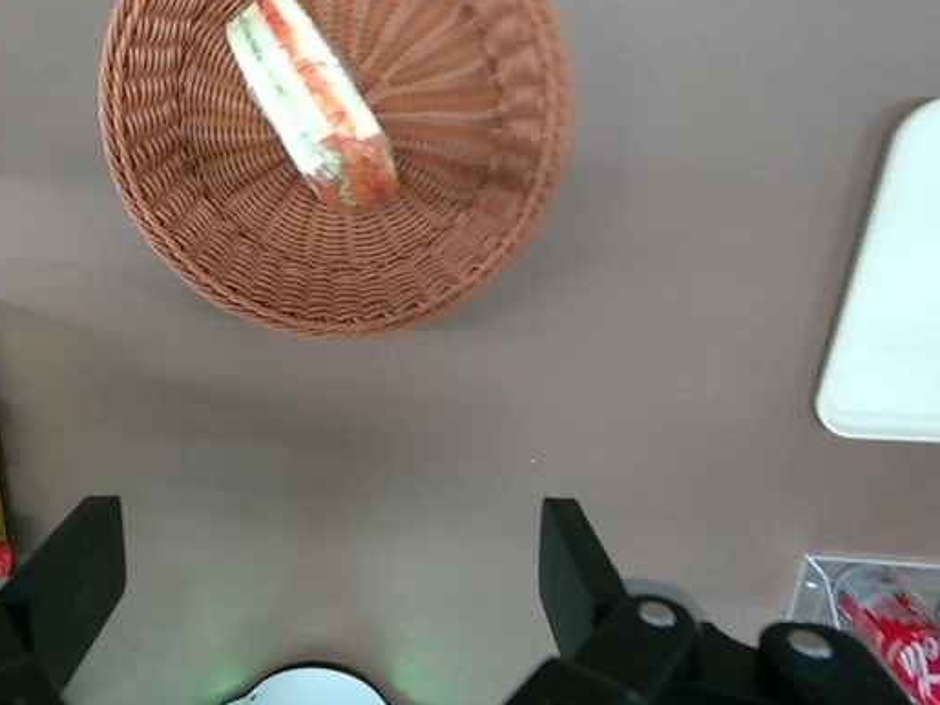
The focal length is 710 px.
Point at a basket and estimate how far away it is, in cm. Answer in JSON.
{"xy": [223, 273], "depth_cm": 48.7}
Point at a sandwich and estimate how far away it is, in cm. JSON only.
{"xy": [313, 110], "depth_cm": 38.3}
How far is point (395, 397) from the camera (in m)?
0.57
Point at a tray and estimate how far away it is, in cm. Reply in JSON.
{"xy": [915, 291], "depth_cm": 52.3}
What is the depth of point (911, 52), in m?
0.47
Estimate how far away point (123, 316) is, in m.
0.55
